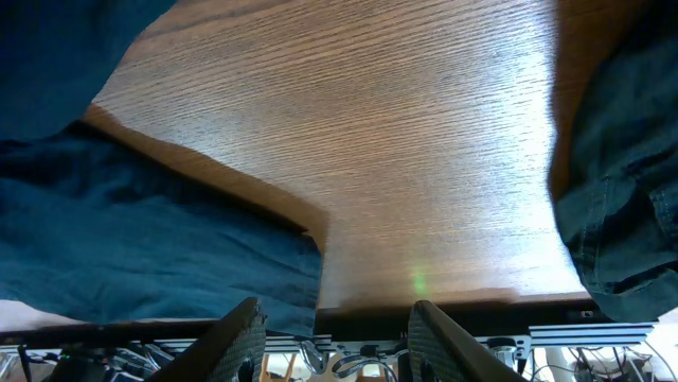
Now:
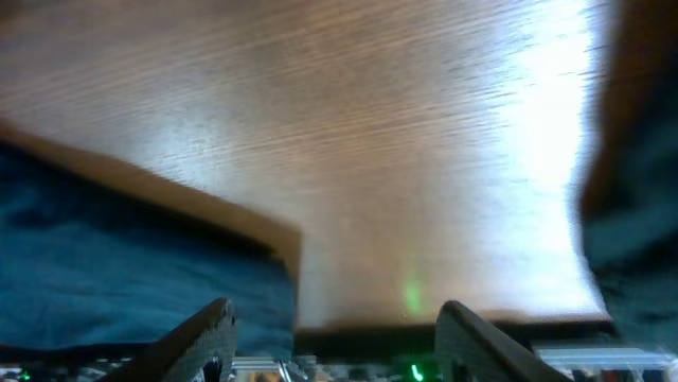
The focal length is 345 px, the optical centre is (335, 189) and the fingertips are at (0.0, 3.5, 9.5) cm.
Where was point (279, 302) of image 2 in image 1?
[305, 280]
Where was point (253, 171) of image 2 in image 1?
[292, 156]
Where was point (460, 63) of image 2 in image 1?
[450, 73]
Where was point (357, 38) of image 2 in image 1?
[378, 56]
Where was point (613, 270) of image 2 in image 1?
[581, 243]
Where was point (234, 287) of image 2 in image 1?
[268, 264]
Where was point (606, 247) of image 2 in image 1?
[571, 222]
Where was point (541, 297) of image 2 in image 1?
[529, 277]
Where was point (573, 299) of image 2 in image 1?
[556, 279]
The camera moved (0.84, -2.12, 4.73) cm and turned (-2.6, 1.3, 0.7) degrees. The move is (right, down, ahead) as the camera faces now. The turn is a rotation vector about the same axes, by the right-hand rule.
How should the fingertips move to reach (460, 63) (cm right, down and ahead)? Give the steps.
Same point in image 1: (450, 73)
Lens distortion: small
Without the rotation = (450, 73) rotated by (2.6, -1.3, -0.7) degrees = (442, 55)
Shift in x = 442 - 460 = -18 px
Pixels from centre = 442 - 335 = 107 px
Depth = (focal length × move right - pixels from centre × move ahead) / shift = (345 × 0.84 - 107 × 4.73) / (-18) = (289.8 - 506.11) / (-18) = -216.31 / (-18) = 12.0 cm
Right of the camera = (x - centre x) × depth / focal length = (460 - 335) × 12.0 / 345 = 4.3 cm
Down from the camera = (y - centre y) × depth / focal length = (63 - 189) × 12.0 / 345 = -4.4 cm
Offset = (right, down, depth) - fingertips = (4.3, -4.4, 12.0) - (0.0, 3.5, 9.5) = (4.3, -7.9, 2.5) cm
Between the fingers? no
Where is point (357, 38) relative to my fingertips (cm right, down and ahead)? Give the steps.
Same point in image 1: (378, 56)
Lens distortion: small
Without the rotation = (378, 56) rotated by (2.6, -1.3, -0.7) degrees = (369, 38)
Shift in x = 369 - 357 = 12 px
Pixels from centre = 369 - 335 = 34 px
Depth = (focal length × move right - pixels from centre × move ahead) / shift = (345 × 0.84 - 34 × 4.73) / 12 = (289.8 - 160.82) / 12 = 128.98 / 12 = 10.7 cm
Right of the camera = (x - centre x) × depth / focal length = (357 - 335) × 10.7 / 345 = 0.7 cm
Down from the camera = (y - centre y) × depth / focal length = (38 - 189) × 10.7 / 345 = -4.7 cm
Offset = (right, down, depth) - fingertips = (0.7, -4.7, 10.7) - (0.0, 3.5, 9.5) = (0.7, -8.2, 1.2) cm
Between the fingers? no
